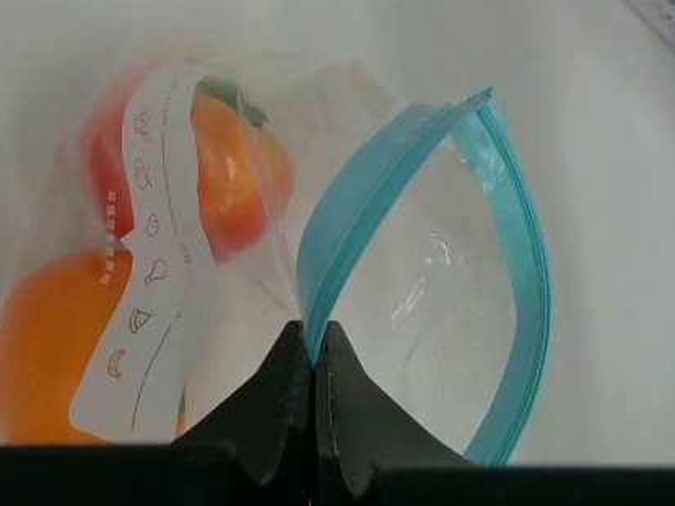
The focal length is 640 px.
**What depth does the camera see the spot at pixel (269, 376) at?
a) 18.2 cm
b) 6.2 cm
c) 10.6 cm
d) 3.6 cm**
c)

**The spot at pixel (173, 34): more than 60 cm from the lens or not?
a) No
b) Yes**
a)

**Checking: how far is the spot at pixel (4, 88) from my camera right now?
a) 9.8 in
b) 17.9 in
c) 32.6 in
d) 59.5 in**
a)

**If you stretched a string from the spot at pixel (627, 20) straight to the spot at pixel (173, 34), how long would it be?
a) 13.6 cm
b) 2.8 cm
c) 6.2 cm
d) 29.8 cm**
d)

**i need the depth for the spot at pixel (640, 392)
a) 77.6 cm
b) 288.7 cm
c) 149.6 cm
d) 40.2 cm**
d)

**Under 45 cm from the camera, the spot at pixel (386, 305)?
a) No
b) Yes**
b)

